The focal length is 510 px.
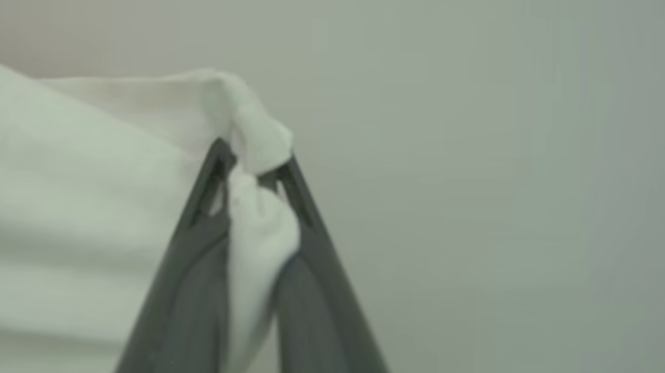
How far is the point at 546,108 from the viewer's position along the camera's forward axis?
246 millimetres

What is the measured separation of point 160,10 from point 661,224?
260 mm

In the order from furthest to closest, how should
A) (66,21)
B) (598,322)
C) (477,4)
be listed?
(598,322) → (477,4) → (66,21)

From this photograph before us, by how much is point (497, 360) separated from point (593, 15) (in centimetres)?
18.7

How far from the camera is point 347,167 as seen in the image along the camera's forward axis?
25.0cm

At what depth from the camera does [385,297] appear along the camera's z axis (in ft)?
0.93

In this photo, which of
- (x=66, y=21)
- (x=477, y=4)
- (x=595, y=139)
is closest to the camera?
(x=66, y=21)

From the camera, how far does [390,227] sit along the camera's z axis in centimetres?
26.6

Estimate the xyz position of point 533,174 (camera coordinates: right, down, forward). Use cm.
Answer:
(9.4, -0.7, 26.0)

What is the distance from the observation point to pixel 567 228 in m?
0.28

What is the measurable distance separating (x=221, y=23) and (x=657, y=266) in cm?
24.8

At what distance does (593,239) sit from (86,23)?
26.4 cm

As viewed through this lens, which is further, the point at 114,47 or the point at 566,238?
the point at 566,238

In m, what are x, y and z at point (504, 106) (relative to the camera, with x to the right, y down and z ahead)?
(0.077, -0.037, 0.244)

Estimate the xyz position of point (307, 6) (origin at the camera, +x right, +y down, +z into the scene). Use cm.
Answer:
(-1.1, -7.9, 21.7)

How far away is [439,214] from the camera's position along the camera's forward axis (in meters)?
0.27

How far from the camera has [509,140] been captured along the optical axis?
251 millimetres

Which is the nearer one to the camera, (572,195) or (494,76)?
(494,76)

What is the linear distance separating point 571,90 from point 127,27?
200mm

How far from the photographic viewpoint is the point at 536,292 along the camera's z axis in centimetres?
29.2

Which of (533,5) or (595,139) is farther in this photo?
(595,139)

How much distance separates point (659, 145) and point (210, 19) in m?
0.21

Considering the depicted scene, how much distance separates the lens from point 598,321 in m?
0.30
